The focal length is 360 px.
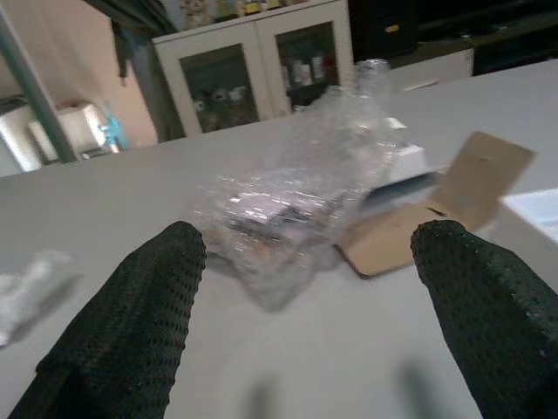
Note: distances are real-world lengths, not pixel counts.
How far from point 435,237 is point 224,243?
0.559ft

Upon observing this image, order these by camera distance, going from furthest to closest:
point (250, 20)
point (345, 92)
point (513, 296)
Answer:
point (250, 20) → point (345, 92) → point (513, 296)

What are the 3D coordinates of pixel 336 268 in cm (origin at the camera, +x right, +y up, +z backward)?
(3.8, -4.1, -24.8)

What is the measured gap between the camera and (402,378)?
0.568 ft

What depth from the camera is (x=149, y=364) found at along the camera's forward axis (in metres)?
0.067

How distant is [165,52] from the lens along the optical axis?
101.7cm

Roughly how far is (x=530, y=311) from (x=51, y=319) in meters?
0.303

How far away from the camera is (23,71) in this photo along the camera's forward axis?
1127 millimetres

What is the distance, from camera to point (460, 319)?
8.0 cm

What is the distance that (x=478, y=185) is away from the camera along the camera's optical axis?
0.835 feet

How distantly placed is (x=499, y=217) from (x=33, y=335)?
1.070 ft

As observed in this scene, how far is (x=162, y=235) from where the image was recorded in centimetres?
9.1

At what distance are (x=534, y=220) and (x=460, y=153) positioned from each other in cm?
9.2

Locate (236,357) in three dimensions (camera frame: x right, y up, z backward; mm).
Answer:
(-27, -85, -203)

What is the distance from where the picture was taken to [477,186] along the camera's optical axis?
0.837 feet

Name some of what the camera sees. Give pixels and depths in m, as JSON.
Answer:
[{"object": "wrap", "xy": [296, 197], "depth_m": 0.256}]

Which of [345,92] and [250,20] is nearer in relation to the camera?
[345,92]
